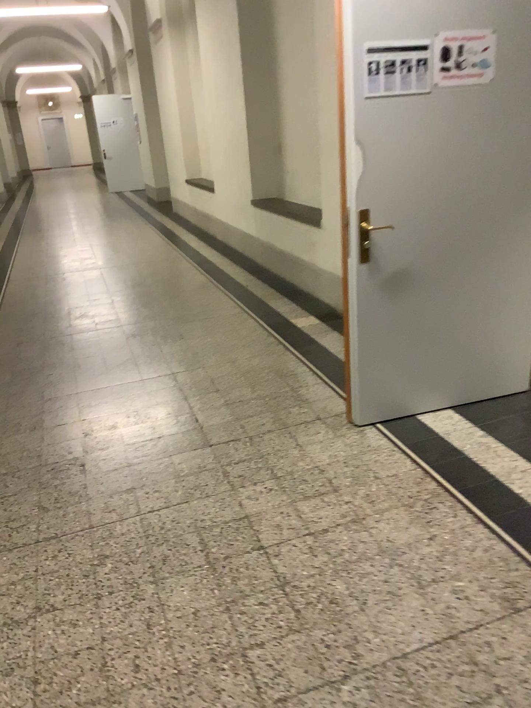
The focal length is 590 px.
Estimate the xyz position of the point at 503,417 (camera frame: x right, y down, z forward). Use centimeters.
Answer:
(118, 35, 289)

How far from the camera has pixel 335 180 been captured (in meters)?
4.45

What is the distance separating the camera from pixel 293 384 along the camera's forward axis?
3428 millimetres

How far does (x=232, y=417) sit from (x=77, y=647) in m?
1.48

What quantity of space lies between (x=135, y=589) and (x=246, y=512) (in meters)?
0.54

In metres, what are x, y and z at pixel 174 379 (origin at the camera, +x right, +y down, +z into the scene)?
(-0.56, 0.20, 3.64)

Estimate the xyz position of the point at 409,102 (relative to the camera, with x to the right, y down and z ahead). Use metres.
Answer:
(0.60, -1.02, 2.44)

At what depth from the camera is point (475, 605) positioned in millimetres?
1829

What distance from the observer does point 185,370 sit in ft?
12.3

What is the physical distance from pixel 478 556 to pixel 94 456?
178cm

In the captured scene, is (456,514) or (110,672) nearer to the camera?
(110,672)

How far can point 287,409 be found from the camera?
3146 millimetres

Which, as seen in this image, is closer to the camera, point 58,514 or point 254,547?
point 254,547

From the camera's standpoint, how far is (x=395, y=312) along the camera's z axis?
2.77 m

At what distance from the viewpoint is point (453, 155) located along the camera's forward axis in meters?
2.58

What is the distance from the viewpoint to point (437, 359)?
292 cm

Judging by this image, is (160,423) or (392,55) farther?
(160,423)

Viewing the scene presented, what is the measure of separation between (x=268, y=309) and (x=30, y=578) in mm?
3045

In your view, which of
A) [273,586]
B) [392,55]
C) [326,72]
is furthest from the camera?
[326,72]

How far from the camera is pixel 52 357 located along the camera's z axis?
415 cm

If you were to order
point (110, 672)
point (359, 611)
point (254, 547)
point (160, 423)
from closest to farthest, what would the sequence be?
point (110, 672)
point (359, 611)
point (254, 547)
point (160, 423)

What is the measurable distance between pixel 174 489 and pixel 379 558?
3.08ft

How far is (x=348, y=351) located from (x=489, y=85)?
4.27 ft
